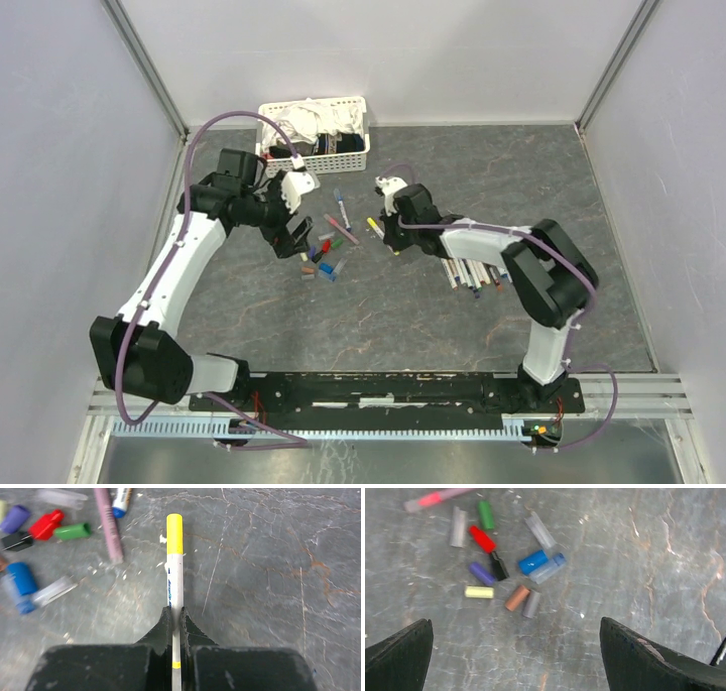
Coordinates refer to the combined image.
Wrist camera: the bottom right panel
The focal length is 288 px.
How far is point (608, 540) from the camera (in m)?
0.32
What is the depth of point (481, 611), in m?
0.33
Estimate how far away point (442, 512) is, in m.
0.32
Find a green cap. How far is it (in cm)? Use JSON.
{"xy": [485, 515], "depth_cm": 31.0}
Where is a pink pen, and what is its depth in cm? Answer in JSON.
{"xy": [456, 489], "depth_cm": 30.8}
